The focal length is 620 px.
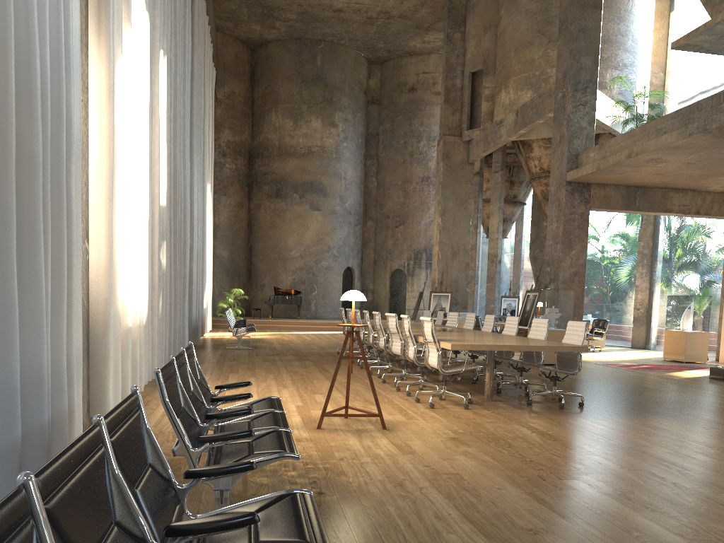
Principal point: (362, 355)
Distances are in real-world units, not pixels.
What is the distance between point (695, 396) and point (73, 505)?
357 inches

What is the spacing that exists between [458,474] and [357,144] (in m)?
24.2

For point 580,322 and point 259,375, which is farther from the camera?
point 259,375

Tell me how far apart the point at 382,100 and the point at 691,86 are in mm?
12157

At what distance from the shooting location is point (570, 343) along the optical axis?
24.8 feet

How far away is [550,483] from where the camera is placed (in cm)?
418

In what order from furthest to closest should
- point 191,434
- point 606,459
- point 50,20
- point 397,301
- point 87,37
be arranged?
point 397,301 → point 87,37 → point 606,459 → point 50,20 → point 191,434

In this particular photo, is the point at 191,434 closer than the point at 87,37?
Yes

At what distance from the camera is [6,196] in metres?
3.03

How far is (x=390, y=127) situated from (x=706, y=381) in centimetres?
1989

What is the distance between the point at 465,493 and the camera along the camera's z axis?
154 inches

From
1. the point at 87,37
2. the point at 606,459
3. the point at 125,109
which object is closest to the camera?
the point at 606,459

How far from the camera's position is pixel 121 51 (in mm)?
5646

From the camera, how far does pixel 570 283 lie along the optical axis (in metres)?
13.5

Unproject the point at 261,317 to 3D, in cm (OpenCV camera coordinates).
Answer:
(-422, -158, 2603)

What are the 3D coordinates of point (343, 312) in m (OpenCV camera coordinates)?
(-0.40, -0.92, 13.16)

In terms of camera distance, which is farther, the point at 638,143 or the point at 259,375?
the point at 638,143

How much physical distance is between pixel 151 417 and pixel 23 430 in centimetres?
253

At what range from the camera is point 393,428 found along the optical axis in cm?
587

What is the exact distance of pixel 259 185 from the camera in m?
26.1

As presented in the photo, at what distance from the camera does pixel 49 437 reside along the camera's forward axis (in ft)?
12.4

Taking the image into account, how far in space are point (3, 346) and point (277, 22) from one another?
78.9 feet

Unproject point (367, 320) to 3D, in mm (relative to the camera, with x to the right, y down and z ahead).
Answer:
(91, -599, 10671)
